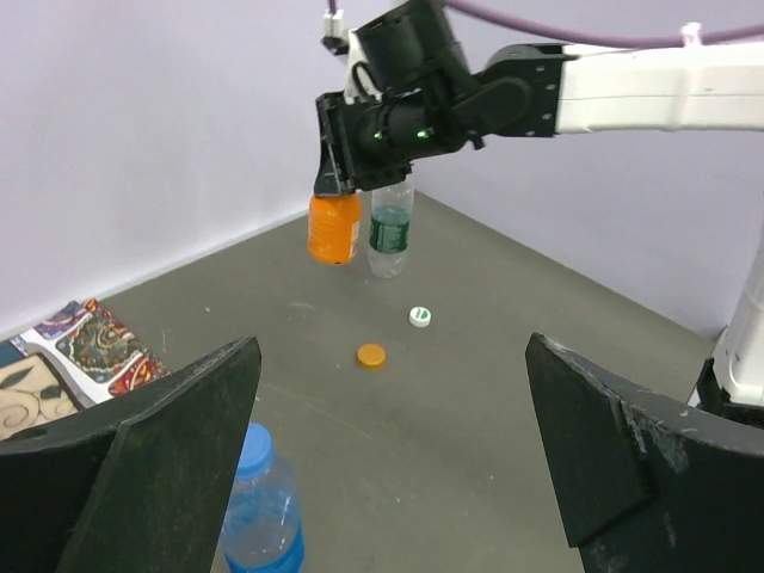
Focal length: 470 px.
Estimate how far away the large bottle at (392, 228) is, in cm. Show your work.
True size ≈ 5.8 cm
Opposite edges: (372, 227), (409, 230)
Apparent size = √((409 − 372)² + (230 − 227)²) = 37 px
Distance = focal length × true size / apparent size = 470 × 5.8 / 37 = 73.7 cm
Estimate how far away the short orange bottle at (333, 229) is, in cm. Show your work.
True size ≈ 6.1 cm
Opposite edges: (308, 229), (358, 229)
Apparent size = 358 − 308 = 50 px
Distance = focal length × true size / apparent size = 470 × 6.1 / 50 = 57.3 cm
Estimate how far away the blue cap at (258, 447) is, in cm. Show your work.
True size ≈ 3.1 cm
Opposite edges: (250, 478), (263, 428)
Apparent size = √((263 − 250)² + (478 − 428)²) = 52 px
Distance = focal length × true size / apparent size = 470 × 3.1 / 52 = 28.0 cm
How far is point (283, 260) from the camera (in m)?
0.799
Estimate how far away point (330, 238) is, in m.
0.558
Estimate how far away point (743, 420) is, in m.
0.457
